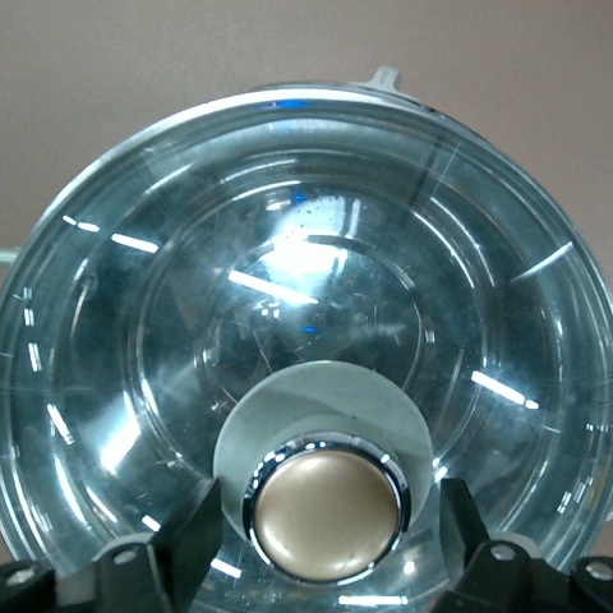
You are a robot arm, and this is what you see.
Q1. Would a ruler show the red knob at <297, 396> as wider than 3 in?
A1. I'd need a view that shows the red knob, and this one doesn't.

